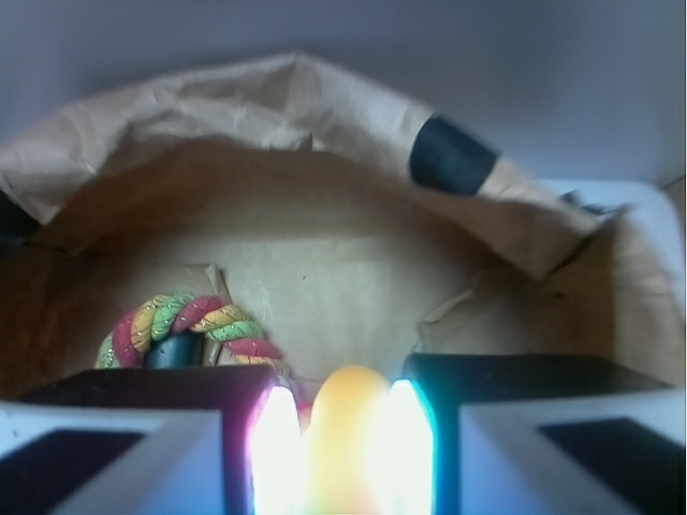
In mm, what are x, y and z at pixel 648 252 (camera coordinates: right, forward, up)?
(72, 72, 2)

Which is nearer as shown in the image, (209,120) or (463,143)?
(463,143)

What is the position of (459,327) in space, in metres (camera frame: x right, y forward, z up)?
(0.064, 0.169, -0.031)

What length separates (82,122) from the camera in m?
0.104

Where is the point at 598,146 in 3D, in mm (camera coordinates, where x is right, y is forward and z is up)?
(125, 153, 54)

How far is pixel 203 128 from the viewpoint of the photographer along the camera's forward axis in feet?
0.355

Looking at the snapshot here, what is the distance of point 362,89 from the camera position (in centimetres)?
9.3

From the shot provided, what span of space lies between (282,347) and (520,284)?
0.389 feet

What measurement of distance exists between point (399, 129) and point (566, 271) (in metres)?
0.068

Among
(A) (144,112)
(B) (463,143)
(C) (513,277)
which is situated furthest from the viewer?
(C) (513,277)

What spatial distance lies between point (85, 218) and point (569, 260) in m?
0.190

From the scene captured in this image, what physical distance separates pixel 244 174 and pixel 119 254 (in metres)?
0.089

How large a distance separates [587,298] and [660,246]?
122 mm

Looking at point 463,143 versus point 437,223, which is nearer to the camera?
point 463,143

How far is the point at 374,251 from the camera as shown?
18.0cm

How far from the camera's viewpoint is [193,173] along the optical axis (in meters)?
0.155

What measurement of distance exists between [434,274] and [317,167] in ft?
0.252

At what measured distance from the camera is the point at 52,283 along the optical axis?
0.174 metres

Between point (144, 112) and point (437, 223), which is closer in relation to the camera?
point (144, 112)

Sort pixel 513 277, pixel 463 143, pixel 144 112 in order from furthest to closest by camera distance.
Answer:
pixel 513 277
pixel 144 112
pixel 463 143

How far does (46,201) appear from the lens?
10.7cm

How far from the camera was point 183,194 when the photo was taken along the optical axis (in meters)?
0.169

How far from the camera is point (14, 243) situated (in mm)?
107
